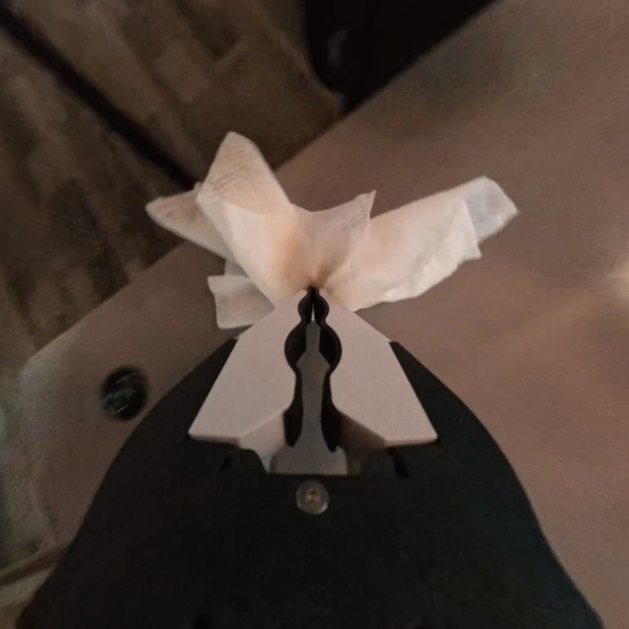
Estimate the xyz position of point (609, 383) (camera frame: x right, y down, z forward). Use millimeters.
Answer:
(140, 33, 125)

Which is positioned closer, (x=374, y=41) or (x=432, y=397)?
(x=432, y=397)

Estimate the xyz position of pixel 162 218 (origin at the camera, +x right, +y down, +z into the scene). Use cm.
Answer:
(-9.6, -6.1, 16.8)

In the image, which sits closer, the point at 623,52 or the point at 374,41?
the point at 623,52

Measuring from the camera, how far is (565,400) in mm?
128

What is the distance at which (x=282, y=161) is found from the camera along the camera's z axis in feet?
3.179

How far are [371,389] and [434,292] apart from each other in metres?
0.091

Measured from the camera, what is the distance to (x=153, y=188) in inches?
41.73

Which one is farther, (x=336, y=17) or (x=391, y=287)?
(x=336, y=17)

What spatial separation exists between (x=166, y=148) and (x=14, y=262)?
0.837 m

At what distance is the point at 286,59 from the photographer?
39.93 inches

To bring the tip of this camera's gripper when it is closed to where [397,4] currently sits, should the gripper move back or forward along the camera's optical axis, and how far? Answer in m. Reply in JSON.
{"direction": "forward", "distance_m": 0.051}

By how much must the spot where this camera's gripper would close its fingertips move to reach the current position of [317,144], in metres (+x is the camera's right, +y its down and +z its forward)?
(0.002, -0.094, 0.016)

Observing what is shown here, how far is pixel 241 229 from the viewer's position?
15.4 cm

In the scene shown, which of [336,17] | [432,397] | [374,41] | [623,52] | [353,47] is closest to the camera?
[432,397]

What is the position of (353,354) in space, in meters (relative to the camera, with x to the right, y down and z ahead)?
(0.013, 0.014, 0.089)

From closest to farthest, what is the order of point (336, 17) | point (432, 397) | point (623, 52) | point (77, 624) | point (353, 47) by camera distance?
point (77, 624) → point (432, 397) → point (623, 52) → point (353, 47) → point (336, 17)

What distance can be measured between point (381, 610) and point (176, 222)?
0.190 meters

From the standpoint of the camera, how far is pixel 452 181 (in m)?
0.150

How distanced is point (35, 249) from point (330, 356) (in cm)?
160.8

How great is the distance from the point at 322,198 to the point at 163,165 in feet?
1.314

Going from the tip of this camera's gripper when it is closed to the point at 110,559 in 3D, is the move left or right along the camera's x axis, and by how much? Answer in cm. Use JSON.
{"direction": "left", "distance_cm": 3.3}

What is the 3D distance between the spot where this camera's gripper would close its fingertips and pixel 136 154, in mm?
1362

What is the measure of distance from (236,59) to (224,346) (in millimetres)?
1439

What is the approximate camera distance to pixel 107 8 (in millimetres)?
1215

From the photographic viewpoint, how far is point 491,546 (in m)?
0.044

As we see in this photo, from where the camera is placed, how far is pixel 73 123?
46.28 inches
